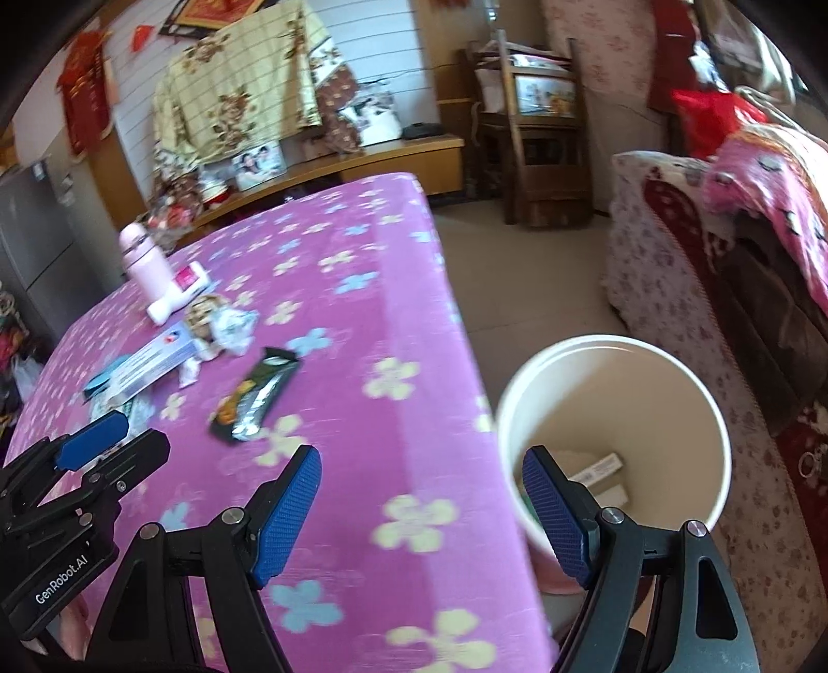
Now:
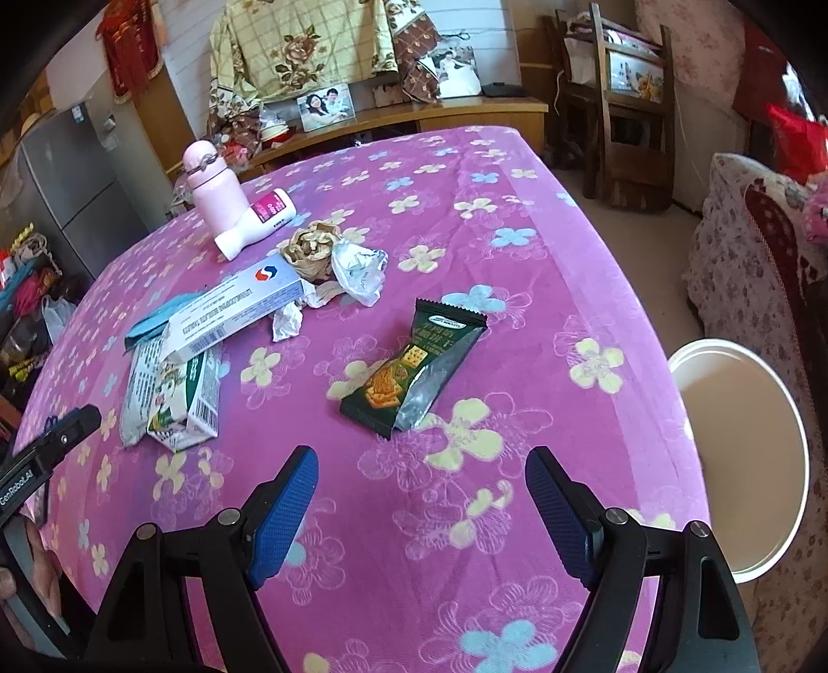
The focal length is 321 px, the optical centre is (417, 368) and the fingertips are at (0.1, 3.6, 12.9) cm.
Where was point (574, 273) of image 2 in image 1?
[395, 304]
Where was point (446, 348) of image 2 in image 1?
[266, 380]
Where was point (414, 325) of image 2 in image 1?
[256, 366]
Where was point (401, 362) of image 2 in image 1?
[238, 393]
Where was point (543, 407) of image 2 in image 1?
[340, 416]
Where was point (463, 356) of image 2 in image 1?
[285, 384]
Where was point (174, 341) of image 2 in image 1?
[113, 390]
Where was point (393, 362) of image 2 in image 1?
[235, 394]
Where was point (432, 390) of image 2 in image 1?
[258, 410]
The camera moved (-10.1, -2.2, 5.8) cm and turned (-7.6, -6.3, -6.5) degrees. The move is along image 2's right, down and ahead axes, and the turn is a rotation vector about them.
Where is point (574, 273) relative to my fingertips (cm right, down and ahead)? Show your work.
Same point in image 1: (395, 304)
Lens distortion: too large to triangulate
Depth by eye ≈ 22.0 cm
Right of the camera ≈ 12.2 cm
Down from the camera ≈ -7.4 cm
From the fingertips = (right, down, depth) - fingertips = (12.2, -7.4, 22.0) - (0.1, 3.6, 12.9) = (12.1, -11.0, 9.1) cm
Between the fingers? no
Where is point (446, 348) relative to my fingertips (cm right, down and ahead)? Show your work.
Same point in image 1: (266, 380)
Lens distortion: too large to triangulate
Depth by eye ≈ 16.9 cm
Right of the camera = (x - centre x) × depth / focal length = (446 - 417) × 16.9 / 321 = 1.5 cm
Down from the camera = (y - centre y) × depth / focal length = (348 - 368) × 16.9 / 321 = -1.1 cm
From the fingertips = (right, down, depth) - fingertips = (1.5, -1.1, 16.9) - (0.1, 3.6, 12.9) = (1.4, -4.7, 4.0) cm
Between the fingers? no
